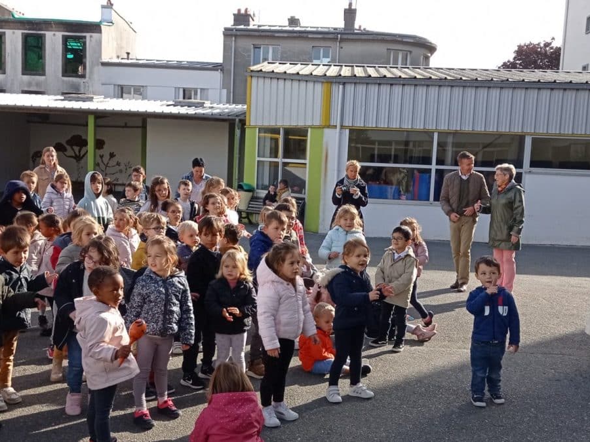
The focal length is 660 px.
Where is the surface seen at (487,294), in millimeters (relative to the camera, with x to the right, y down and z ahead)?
(1570, 599, 5433)

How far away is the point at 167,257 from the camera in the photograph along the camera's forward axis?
16.0 ft

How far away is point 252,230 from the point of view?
15.8 metres

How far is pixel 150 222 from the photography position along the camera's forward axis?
21.7 ft

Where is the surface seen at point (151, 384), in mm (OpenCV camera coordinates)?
(-1209, 1371, 5574)

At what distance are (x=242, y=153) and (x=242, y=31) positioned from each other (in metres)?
15.4

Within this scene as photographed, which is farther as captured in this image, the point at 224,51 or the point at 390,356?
the point at 224,51

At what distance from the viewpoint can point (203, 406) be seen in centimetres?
532

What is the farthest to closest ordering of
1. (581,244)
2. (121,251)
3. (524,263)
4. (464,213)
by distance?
(581,244), (524,263), (464,213), (121,251)

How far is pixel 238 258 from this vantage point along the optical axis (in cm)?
523

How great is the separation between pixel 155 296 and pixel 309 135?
11.0 metres

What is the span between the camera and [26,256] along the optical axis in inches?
202

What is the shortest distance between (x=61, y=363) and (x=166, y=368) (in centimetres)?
128

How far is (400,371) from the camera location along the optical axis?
6331mm

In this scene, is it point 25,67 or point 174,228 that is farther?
point 25,67

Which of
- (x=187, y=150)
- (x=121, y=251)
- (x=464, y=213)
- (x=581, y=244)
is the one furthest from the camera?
(x=187, y=150)

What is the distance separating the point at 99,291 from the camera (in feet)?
13.8

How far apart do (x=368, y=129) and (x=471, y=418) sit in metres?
10.7

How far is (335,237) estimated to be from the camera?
7050 mm

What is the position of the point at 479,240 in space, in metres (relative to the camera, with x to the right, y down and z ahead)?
(4.24, 0.45, 15.30)

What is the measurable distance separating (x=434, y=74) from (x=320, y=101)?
3.06m

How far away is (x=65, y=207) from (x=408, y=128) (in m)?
8.62

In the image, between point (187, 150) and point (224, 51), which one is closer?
point (187, 150)
